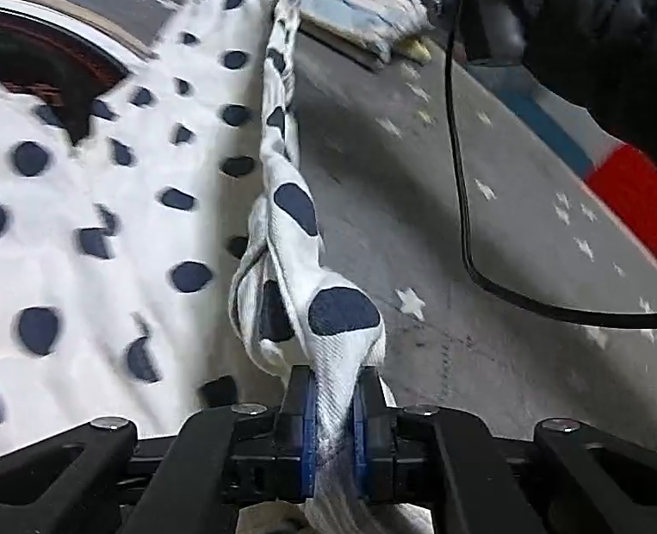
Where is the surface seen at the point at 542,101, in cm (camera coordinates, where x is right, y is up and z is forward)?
(72.4, 55.3, 203.4)

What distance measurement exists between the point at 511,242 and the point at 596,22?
0.201m

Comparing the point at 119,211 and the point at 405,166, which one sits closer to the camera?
the point at 119,211

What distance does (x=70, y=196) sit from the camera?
0.285 meters

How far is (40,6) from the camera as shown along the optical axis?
1.382 feet

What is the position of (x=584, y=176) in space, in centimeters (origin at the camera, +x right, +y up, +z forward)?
(75.2, 26.0, 177.3)

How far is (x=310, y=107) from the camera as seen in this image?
49.3 cm

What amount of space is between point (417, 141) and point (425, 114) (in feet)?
0.233

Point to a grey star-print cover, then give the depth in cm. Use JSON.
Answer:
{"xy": [511, 173], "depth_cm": 59.7}

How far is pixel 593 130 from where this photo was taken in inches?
74.90

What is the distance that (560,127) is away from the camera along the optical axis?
1970 mm

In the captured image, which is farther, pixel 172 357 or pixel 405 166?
pixel 405 166

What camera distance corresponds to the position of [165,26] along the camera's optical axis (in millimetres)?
479

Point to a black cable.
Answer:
(588, 317)

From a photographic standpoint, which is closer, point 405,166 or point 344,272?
point 344,272

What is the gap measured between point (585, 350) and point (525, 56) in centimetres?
20.3

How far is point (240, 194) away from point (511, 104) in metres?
1.750

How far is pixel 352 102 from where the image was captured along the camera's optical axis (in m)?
0.542

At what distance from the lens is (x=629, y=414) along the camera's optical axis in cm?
38.5
